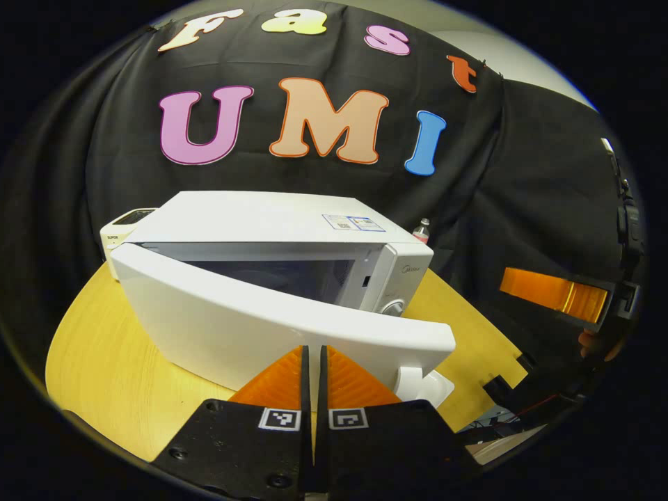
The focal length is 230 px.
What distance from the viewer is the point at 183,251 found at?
7.99 inches

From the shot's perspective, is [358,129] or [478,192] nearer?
[358,129]

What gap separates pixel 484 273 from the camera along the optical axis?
2.679ft

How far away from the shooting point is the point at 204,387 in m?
0.236

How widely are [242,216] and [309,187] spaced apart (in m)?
0.411

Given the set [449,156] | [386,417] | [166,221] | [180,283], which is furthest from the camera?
[449,156]

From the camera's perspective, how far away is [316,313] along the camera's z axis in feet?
0.474

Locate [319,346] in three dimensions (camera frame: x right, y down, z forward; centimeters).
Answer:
(-0.9, 7.6, 14.1)

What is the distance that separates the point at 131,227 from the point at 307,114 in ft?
1.875

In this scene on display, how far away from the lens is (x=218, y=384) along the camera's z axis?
0.246 meters

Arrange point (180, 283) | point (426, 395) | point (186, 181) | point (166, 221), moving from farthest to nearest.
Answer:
point (186, 181) > point (426, 395) > point (166, 221) > point (180, 283)

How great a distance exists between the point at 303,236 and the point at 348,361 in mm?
177

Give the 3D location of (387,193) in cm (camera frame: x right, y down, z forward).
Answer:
(18.4, -22.2, 72.3)

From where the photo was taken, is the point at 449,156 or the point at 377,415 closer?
the point at 377,415

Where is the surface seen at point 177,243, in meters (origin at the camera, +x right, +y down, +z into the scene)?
(-0.167, -0.009, 0.195)

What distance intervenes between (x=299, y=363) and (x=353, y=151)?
2.170ft

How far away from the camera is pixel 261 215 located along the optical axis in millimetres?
304

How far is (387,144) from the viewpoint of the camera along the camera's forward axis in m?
0.627

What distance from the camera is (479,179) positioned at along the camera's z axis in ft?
2.237

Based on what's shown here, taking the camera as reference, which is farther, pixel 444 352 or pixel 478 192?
pixel 478 192

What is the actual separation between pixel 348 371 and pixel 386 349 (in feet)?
0.142

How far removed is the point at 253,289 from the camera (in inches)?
5.95

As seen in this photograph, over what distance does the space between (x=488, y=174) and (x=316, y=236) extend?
787 mm
